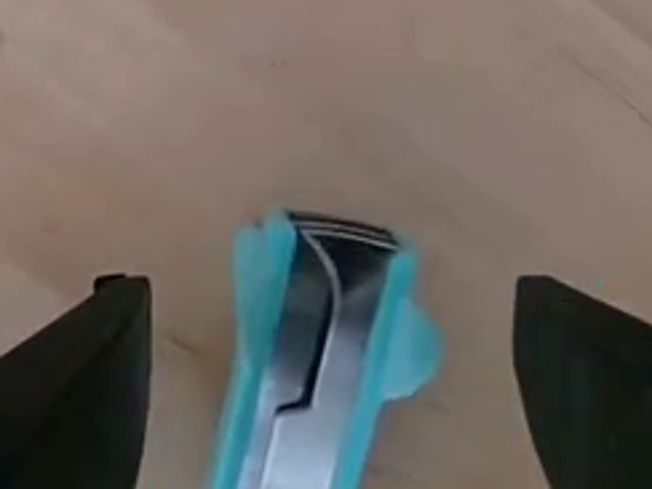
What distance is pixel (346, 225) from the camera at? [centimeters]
14.8 cm.
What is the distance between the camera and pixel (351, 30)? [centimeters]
14.7 cm.
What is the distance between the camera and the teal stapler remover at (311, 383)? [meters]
0.130 m.
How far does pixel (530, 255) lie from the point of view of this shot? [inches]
6.1 in.
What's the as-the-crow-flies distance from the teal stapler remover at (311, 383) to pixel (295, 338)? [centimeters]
0.7 cm.
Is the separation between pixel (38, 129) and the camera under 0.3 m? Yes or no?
Yes.
